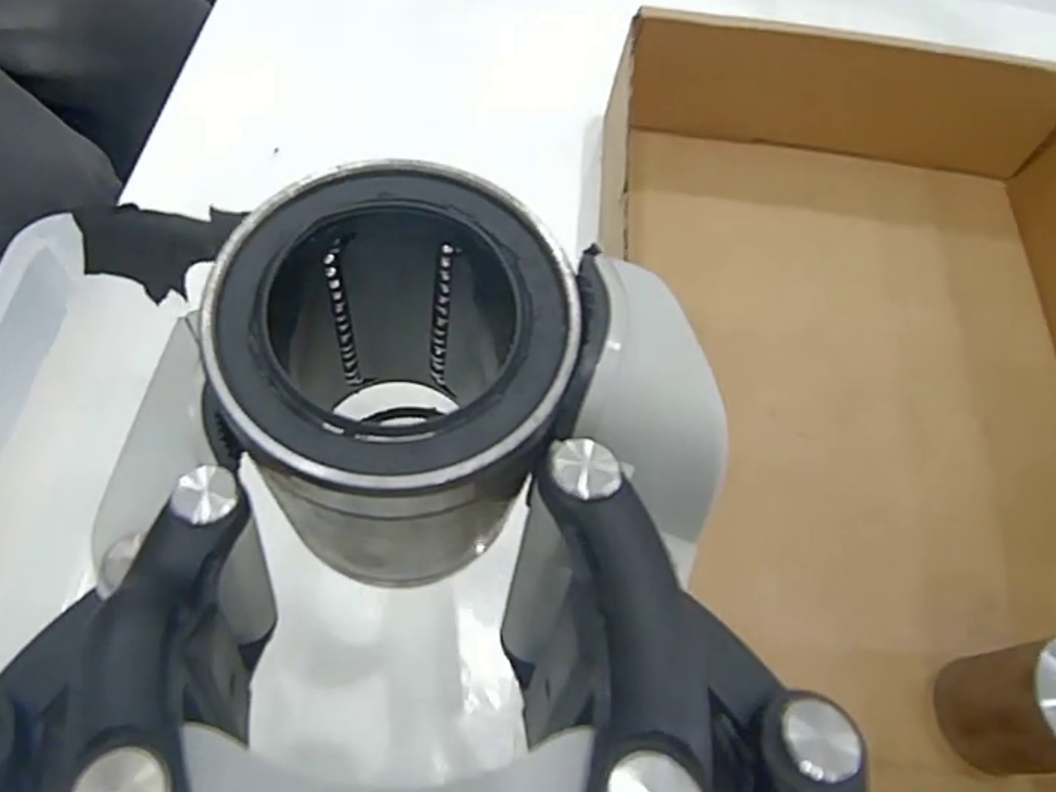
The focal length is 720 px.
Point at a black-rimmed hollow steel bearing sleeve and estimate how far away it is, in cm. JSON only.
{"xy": [393, 519], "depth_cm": 10.2}
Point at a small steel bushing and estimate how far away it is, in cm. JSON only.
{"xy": [1047, 701], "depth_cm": 18.6}
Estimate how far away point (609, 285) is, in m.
0.109
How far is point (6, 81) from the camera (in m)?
0.491
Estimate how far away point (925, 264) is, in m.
0.318
